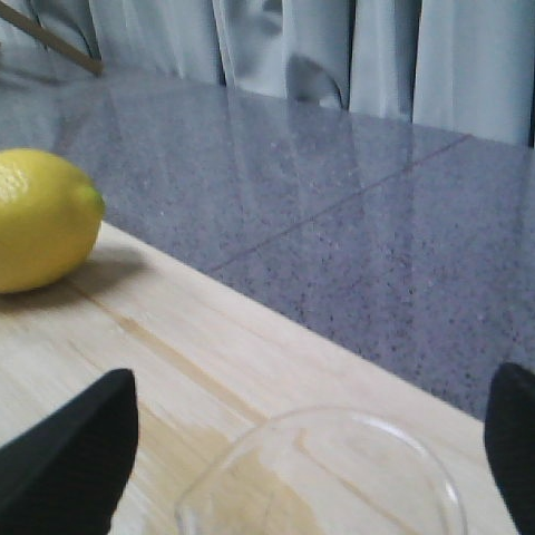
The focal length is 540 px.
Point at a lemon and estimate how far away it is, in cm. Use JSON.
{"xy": [30, 206], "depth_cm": 24.3}
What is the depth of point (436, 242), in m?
0.340
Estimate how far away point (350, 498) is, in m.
0.165
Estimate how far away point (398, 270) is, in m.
0.313
